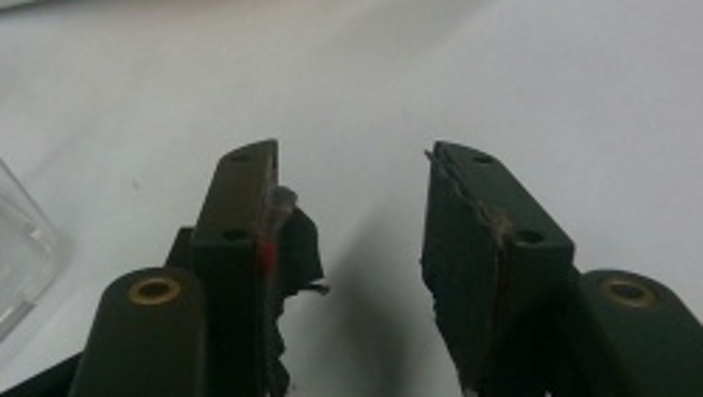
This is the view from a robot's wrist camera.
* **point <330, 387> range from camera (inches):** 5
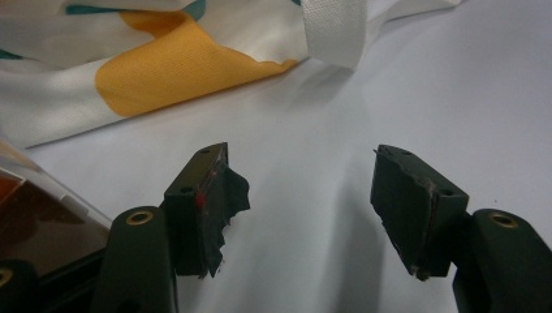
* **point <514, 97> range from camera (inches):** 6
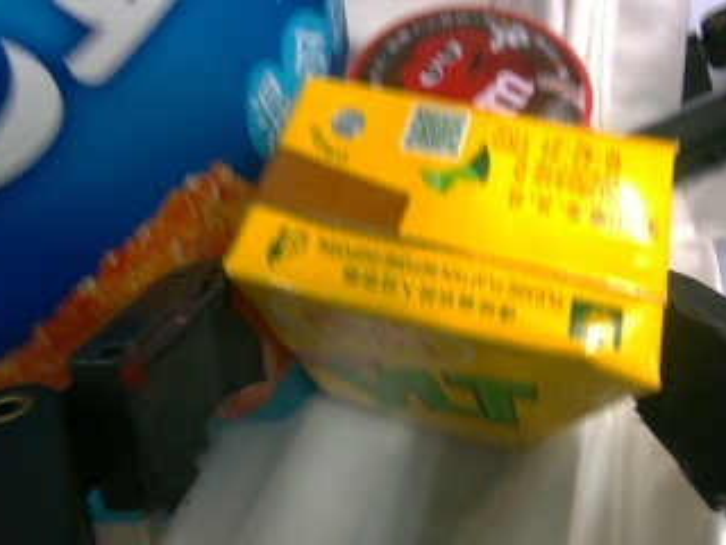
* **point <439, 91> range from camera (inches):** 5
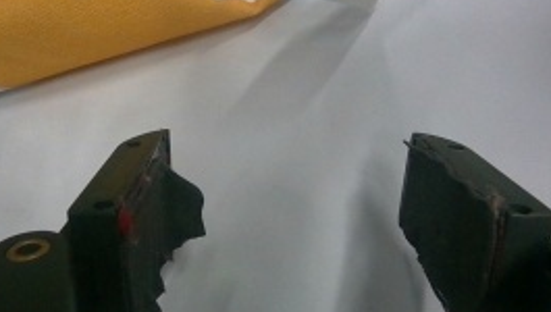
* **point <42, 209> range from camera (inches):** 5
